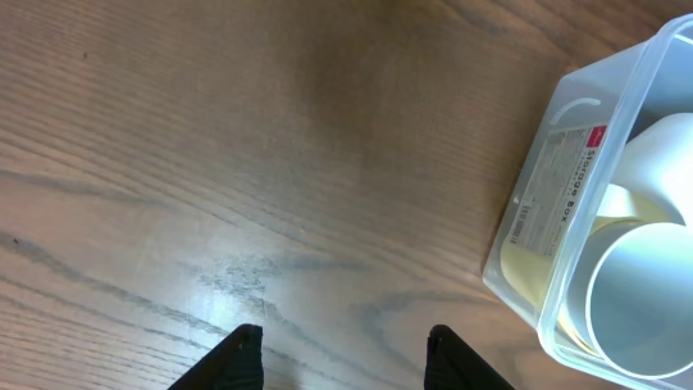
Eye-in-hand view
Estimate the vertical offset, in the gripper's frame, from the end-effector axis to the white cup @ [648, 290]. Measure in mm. 65 down
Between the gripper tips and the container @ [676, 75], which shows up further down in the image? the gripper tips
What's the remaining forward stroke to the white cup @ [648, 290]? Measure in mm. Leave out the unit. 105
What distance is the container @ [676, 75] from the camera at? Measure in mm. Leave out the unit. 230
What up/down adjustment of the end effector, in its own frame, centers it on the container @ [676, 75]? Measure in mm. 35 up
